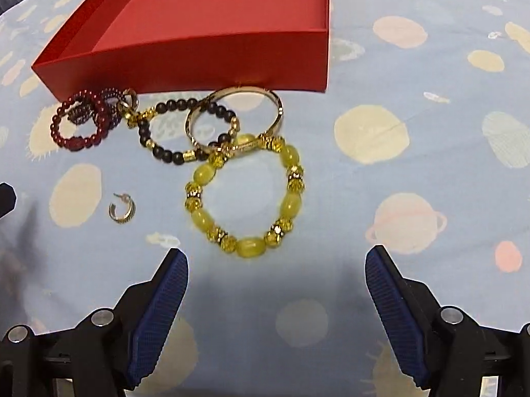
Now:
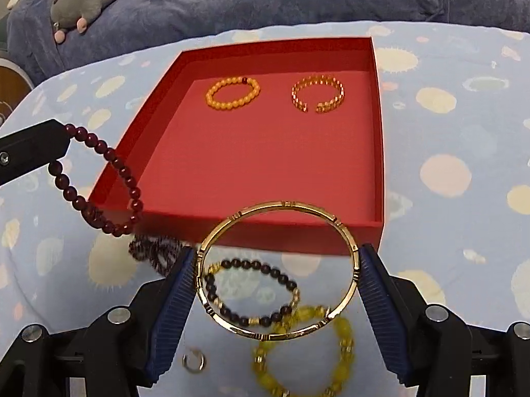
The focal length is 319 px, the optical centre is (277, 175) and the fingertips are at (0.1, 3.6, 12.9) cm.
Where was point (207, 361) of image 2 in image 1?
[136, 206]
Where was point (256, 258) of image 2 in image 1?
[194, 96]
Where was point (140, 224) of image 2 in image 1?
[83, 81]
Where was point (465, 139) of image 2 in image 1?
[420, 9]
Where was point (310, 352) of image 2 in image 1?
[251, 183]
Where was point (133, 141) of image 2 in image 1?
[85, 17]
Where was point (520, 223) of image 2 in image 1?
[484, 78]
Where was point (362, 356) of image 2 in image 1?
[313, 189]
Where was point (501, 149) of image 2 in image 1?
[459, 21]
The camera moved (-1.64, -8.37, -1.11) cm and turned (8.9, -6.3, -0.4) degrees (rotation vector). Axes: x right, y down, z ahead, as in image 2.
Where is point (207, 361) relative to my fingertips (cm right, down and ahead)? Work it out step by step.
Same point in image 1: (136, 206)
Lens distortion: too large to triangulate
Depth by eye ≈ 19.1 cm
Right of the camera ≈ -4.9 cm
Down from the camera ≈ 13.0 cm
Offset = (right, down, depth) − fingertips = (-4.9, 13.0, 19.1) − (0.1, 3.6, 12.9) = (-5.0, 9.4, 6.2) cm
Would closing now pinch that exact spot? no
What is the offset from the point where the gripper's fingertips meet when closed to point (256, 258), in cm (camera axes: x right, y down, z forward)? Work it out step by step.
Same point in image 1: (194, 96)
Lens distortion: small
Without the rotation = (194, 96) rotated by (-8.9, 6.3, 0.4) degrees = (233, 148)
Parallax in y = 148 − 258 = -110 px
Pixels from centre = 148 − 175 = -27 px
Depth = (focal length × move down − pixels from centre × move ahead) ÷ parallax = (319 × (-8.37) − (-27) × (-1.11)) ÷ (-110) = (-2670.03 − 29.97) ÷ (-110) = -2700 ÷ (-110) = 24.5 cm
Right of the camera ≈ -1.7 cm
Down from the camera ≈ 6.6 cm
Offset = (right, down, depth) − fingertips = (-1.7, 6.6, 24.5) − (0.1, 3.6, 12.9) = (-1.8, 3.0, 11.6) cm
Would closing now pinch that exact spot? no
